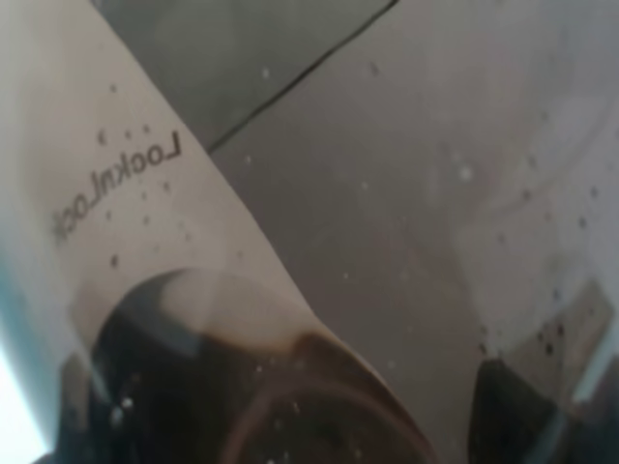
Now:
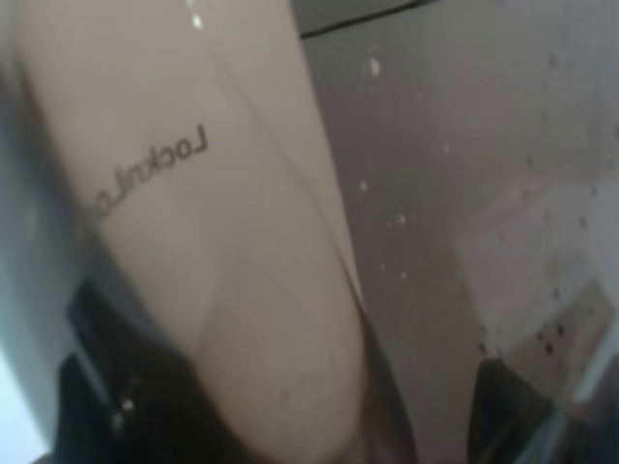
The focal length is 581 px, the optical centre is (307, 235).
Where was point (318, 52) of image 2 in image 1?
[240, 148]
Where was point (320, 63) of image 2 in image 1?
[245, 156]
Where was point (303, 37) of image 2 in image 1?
[223, 140]
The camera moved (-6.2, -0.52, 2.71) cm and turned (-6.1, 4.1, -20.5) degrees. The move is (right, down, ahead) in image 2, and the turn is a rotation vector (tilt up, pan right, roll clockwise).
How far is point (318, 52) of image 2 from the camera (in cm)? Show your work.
Match in image 1: (240, 148)
Lens distortion: small
With the camera's turn undone = (240, 148) rotated by (6.1, -4.1, 20.5) degrees = (243, 57)
Parallax in x = 243 − 318 = -75 px
Pixels from centre = 243 − 307 = -64 px
Depth = (focal length × move right − pixels from centre × move ahead) ÷ parallax = (581 × (-6.2) − (-64) × 2.71) ÷ (-75) = (-3602.2 − (-173.44)) ÷ (-75) = -3428.76 ÷ (-75) = 45.7 cm
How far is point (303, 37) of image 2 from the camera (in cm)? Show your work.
Match in image 1: (223, 140)
Lens distortion: small
With the camera's turn undone = (223, 140) rotated by (6.1, -4.1, 20.5) degrees = (230, 43)
Parallax in x = 230 − 303 = -73 px
Pixels from centre = 230 − 307 = -77 px
Depth = (focal length × move right − pixels from centre × move ahead) ÷ parallax = (581 × (-6.2) − (-77) × 2.71) ÷ (-73) = (-3602.2 − (-208.67)) ÷ (-73) = -3393.53 ÷ (-73) = 46.5 cm
